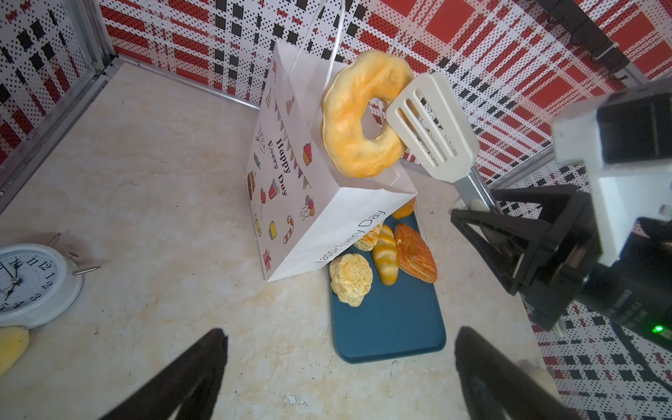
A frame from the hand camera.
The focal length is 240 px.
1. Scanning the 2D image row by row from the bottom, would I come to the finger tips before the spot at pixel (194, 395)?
no
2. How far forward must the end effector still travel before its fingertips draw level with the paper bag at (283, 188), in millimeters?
231 mm
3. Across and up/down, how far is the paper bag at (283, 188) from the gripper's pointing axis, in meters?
0.073 m to the left / 0.033 m down
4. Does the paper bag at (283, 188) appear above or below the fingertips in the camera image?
above
